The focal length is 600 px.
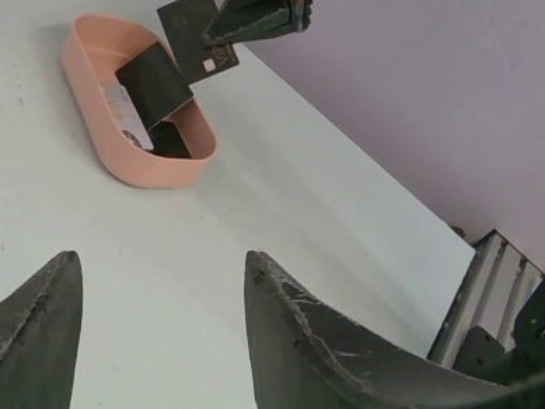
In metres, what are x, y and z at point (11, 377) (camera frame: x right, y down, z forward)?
(-0.034, 0.023, 0.074)

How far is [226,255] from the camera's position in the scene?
501mm

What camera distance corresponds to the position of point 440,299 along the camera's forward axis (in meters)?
0.64

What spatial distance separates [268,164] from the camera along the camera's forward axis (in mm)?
631

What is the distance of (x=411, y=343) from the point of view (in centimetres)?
56.7

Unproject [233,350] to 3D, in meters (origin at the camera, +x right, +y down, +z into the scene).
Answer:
(-0.030, 0.106, 0.441)

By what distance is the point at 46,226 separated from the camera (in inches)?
16.28

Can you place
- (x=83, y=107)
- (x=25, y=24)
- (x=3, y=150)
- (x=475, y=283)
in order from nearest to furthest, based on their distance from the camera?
1. (x=3, y=150)
2. (x=83, y=107)
3. (x=25, y=24)
4. (x=475, y=283)

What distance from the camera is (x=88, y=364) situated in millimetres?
363

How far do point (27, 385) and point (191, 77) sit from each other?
491 millimetres

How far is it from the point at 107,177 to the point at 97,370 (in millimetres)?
174

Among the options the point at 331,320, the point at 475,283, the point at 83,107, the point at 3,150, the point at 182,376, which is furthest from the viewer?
the point at 475,283

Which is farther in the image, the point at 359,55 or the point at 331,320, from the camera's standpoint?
the point at 359,55

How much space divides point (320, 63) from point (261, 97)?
0.14 m

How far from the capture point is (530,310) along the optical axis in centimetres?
48.3

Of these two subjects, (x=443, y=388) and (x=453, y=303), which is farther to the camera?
(x=453, y=303)

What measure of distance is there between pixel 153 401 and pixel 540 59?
0.57 meters

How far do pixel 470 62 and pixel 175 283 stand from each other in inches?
18.80

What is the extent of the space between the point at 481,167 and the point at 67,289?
0.74 m

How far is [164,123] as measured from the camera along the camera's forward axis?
1.829 ft

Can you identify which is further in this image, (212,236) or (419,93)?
(419,93)

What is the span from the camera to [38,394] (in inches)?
3.50

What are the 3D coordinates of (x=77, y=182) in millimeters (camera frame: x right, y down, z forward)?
(-154, -17, 458)
